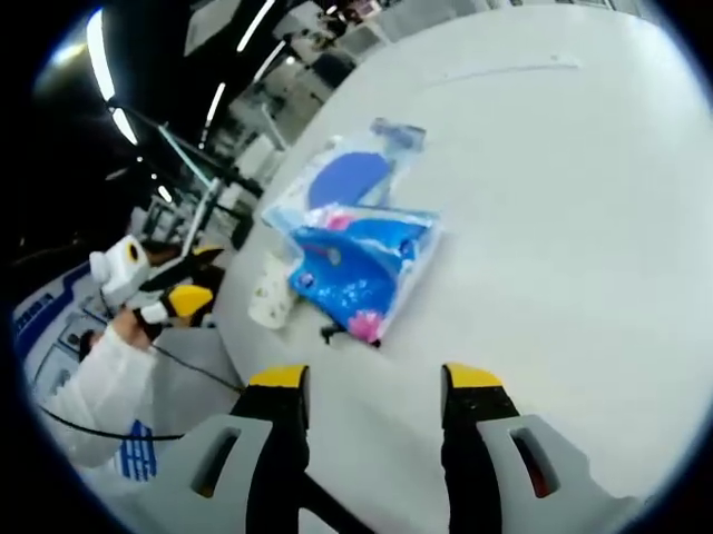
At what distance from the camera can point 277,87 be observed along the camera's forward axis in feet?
10.880

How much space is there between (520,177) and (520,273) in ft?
0.284

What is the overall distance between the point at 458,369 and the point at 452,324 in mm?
68

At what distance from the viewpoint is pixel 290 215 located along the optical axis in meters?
0.280

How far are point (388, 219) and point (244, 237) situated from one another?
49.9cm

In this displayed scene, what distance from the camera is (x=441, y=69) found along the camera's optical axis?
0.322 meters

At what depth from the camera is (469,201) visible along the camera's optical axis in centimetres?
18.8

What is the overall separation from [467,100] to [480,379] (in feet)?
1.049

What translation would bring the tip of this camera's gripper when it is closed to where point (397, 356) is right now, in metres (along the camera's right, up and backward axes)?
(0.010, -0.020, -0.045)

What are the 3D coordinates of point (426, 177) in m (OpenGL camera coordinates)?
(0.059, 0.087, -0.233)

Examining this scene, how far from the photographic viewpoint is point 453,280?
17.0cm

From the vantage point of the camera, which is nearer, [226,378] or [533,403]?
[533,403]

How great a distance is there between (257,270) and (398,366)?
344 millimetres

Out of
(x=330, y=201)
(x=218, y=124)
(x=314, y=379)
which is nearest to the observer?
(x=314, y=379)

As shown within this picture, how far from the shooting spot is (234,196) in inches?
67.82

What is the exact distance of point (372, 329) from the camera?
16.0 cm

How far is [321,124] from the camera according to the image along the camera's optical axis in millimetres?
579

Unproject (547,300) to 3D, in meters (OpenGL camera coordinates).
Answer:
(0.114, -0.026, -0.119)

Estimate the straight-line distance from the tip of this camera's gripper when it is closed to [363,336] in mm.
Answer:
41

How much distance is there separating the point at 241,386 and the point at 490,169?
46.4 centimetres

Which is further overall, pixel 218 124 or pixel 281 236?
pixel 218 124

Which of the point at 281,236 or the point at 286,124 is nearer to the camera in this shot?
the point at 281,236

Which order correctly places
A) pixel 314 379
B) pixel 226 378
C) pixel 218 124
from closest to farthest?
pixel 314 379
pixel 226 378
pixel 218 124

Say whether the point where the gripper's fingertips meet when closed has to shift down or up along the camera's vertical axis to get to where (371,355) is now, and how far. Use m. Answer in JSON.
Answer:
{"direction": "down", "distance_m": 0.025}

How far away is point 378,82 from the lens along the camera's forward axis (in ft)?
1.553

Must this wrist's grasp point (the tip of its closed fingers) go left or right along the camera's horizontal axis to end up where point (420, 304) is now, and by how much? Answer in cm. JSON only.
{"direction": "right", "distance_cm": 2.8}

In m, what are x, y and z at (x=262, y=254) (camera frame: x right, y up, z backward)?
(-0.211, 0.012, -0.432)
